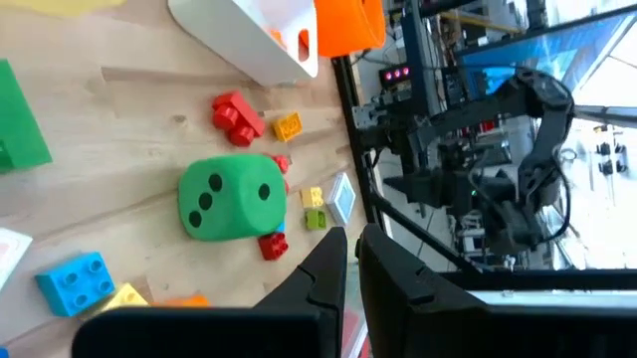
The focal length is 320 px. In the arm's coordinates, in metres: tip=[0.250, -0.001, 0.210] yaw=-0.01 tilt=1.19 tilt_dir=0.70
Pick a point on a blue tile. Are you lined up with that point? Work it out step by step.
Blue tile: pixel (76, 283)
Going straight down, the gripper lands at: (33, 259)
Offset right in the image ≈ 0.018 m
Offset up in the image ≈ -0.016 m
Image right, in the arm's axes = (cos(yaw), sin(yaw)) = (cos(-0.01), sin(-0.01)) = (1.000, -0.010)
Image up, in the arm's axes = (-sin(yaw), cos(yaw)) = (0.010, 1.000)
Move = offset right × image right + offset up × image up = 0.018 × (1.000, -0.010) + (-0.016) × (0.010, 1.000) = (0.018, -0.016) m
Goal = tip + move = (0.250, -0.001) + (0.018, -0.016) = (0.268, -0.017) m
Distance to move = √(0.018² + (-0.016)²) = 0.024 m
Lined up (within 0.02 m)? 0.024 ≥ 0.02, so no
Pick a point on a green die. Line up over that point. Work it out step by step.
Green die: pixel (233, 199)
Going straight down, the gripper lands at: (33, 259)
Offset right in the image ≈ 0.104 m
Offset up in the image ≈ 0.055 m
Image right, in the arm's axes = (cos(yaw), sin(yaw)) = (cos(-0.01), sin(-0.01)) = (1.000, -0.010)
Image up, in the arm's axes = (-sin(yaw), cos(yaw)) = (0.010, 1.000)
Move = offset right × image right + offset up × image up = 0.104 × (1.000, -0.010) + 0.055 × (0.010, 1.000) = (0.105, 0.054) m
Goal = tip + move = (0.250, -0.001) + (0.105, 0.054) = (0.355, 0.053) m
Distance to move = √(0.105² + 0.054²) = 0.118 m
Lined up before the move (within 0.02 m)? 0.118 ≥ 0.02, so no
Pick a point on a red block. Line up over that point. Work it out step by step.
Red block: pixel (273, 244)
Going straight down, the gripper lands at: (33, 259)
Offset right in the image ≈ 0.239 m
Offset up in the image ≈ 0.032 m
Image right, in the arm's axes = (cos(yaw), sin(yaw)) = (cos(-0.01), sin(-0.01)) = (1.000, -0.010)
Image up, in the arm's axes = (-sin(yaw), cos(yaw)) = (0.010, 1.000)
Move = offset right × image right + offset up × image up = 0.239 × (1.000, -0.010) + 0.032 × (0.010, 1.000) = (0.239, 0.030) m
Goal = tip + move = (0.250, -0.001) + (0.239, 0.030) = (0.489, 0.029) m
Distance to move = √(0.239² + 0.030²) = 0.241 m
Lined up before the move (within 0.02 m)? 0.241 ≥ 0.02, so no
